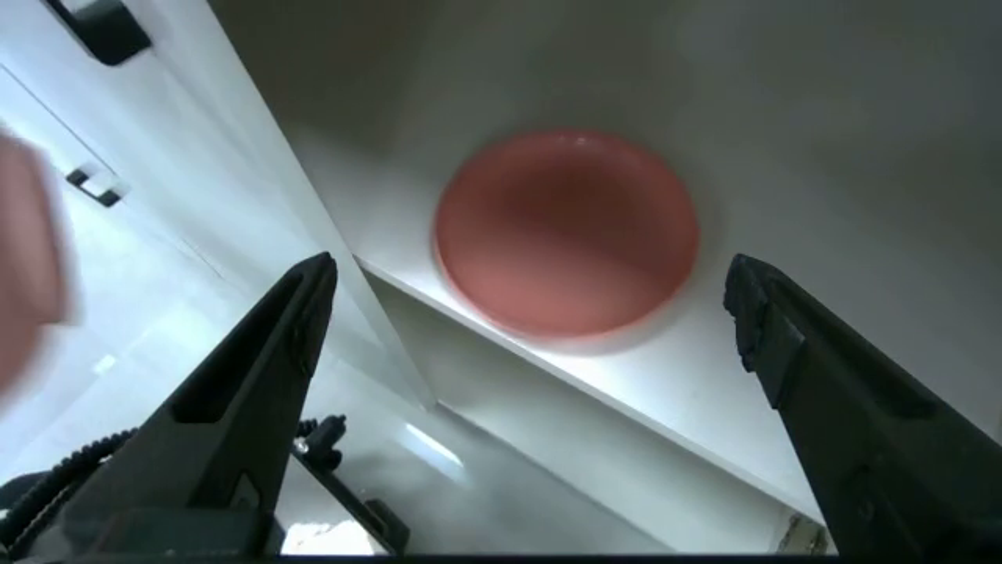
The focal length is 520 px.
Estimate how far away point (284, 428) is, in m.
0.094
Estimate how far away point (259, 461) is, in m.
0.083
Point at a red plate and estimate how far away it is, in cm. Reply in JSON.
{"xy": [567, 231], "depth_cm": 32.8}
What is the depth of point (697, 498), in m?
0.501
